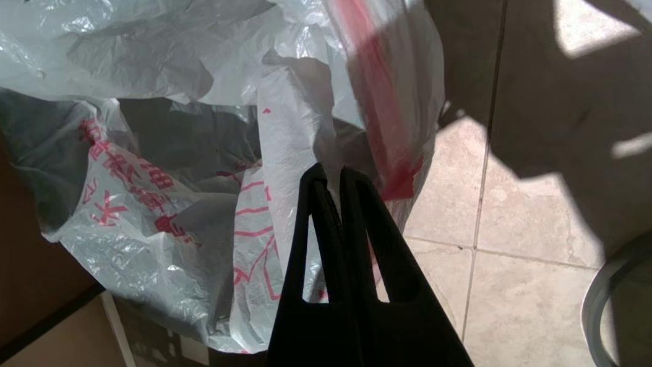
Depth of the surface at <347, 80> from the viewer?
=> Estimated at 12.2 cm.
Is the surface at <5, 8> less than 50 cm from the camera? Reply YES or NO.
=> YES
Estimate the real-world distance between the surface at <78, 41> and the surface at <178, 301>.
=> Looks like 15.8 cm.
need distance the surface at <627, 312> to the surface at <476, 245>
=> I'd say 15.6 cm.
